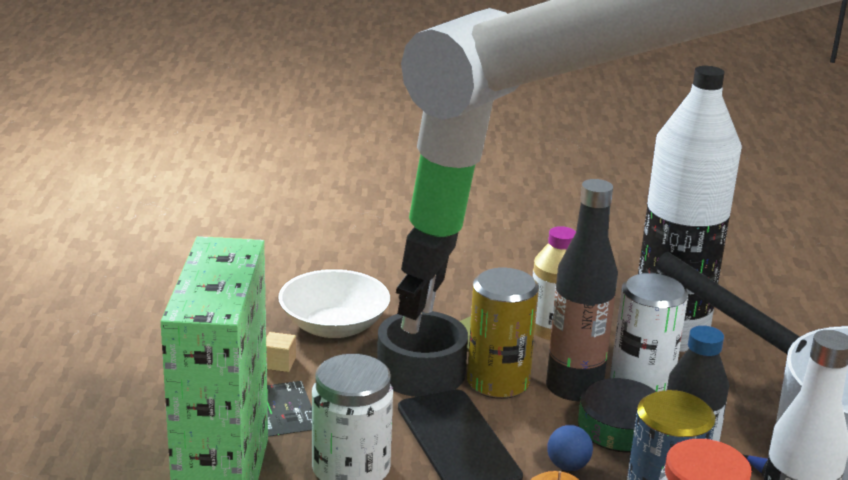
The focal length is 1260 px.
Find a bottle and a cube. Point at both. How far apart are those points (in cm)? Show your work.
Bottle: pixel (693, 189), depth ≈ 129.9 cm
Cube: pixel (280, 351), depth ≈ 130.9 cm
Offset in the image plane ≈ 46.0 cm
Depth offset = 130.9 - 129.9 = 1.0 cm
Distance = √(offset in the image plane² + depth offset²) = √(46.0² + 1.0²) = 46.0 cm
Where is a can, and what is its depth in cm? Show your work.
Position in the image: (502, 332)
Edges: (496, 398), (507, 268)
Size in pixels = √((507 - 496)² + (398 - 268)²) = 130 px
True size ≈ 13.3 cm
Distance from the camera = focal length · true size / size in pixels = 1260 · 13.3 / 130 = 128.9 cm
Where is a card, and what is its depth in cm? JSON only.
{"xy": [288, 408], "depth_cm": 126.0}
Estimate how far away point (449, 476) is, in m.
1.162
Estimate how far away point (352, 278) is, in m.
1.442
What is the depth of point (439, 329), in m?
1.345
